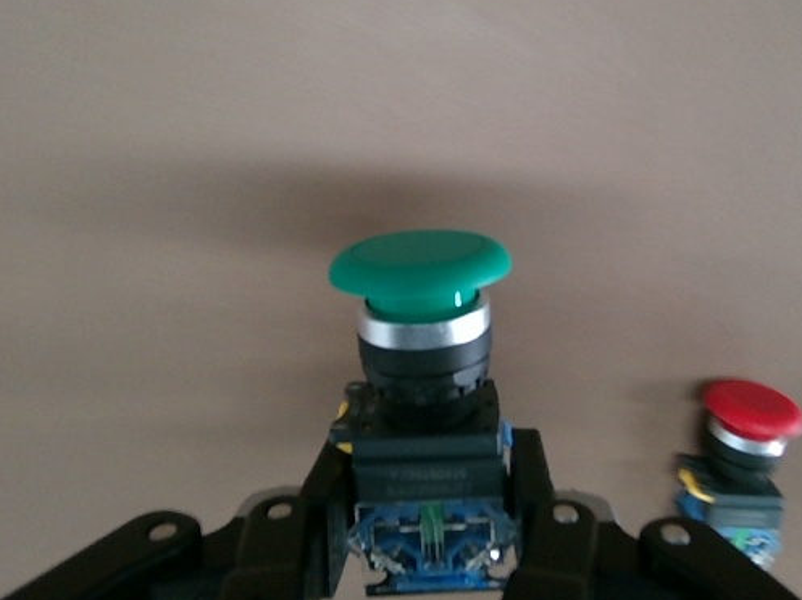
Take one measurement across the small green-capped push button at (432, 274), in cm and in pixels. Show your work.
Real span ≈ 3.9 cm
Edge pixels: (331, 283), (508, 269)
Span in pixels = sqrt((508 - 331)^2 + (283 - 269)^2) = 178 px
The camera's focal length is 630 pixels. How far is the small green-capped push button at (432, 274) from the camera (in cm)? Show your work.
Distance = focal length * real span / span in pixels = 630 * 3.9 / 178 = 13.8 cm
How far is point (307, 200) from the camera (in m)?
0.239
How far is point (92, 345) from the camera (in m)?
0.241
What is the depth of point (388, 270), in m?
0.133
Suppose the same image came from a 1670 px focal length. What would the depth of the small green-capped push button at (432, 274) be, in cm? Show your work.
Distance = focal length * real span / span in pixels = 1670 * 3.9 / 178 = 36.6 cm
